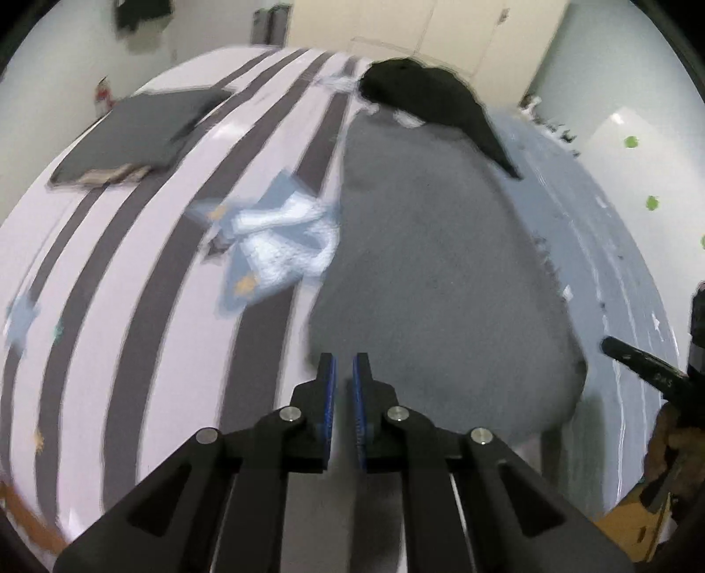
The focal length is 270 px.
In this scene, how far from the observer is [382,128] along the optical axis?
36.5 centimetres

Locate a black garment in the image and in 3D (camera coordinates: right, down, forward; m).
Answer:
[431, 101], at (0.185, -0.404, 0.466)

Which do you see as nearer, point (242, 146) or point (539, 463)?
point (539, 463)

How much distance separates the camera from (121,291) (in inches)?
7.15

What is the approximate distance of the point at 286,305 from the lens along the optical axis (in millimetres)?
211

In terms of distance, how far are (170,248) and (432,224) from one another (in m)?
0.265

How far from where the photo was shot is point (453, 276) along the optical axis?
0.767 feet

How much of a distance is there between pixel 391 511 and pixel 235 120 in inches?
20.88

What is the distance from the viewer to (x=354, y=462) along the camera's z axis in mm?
159

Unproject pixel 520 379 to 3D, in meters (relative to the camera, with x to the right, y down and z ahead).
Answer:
(0.150, 0.079, 0.189)

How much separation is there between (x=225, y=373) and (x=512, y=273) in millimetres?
298

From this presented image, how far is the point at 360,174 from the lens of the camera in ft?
0.970

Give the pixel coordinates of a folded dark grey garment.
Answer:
(132, 132)

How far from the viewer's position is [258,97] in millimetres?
426

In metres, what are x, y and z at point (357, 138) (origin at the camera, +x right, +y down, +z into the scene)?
(0.016, -0.208, 0.339)

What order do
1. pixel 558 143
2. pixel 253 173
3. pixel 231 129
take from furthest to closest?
pixel 558 143, pixel 231 129, pixel 253 173

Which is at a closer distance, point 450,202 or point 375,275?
point 375,275

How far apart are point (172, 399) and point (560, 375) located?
1.154ft

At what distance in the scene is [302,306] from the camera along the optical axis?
0.213 meters
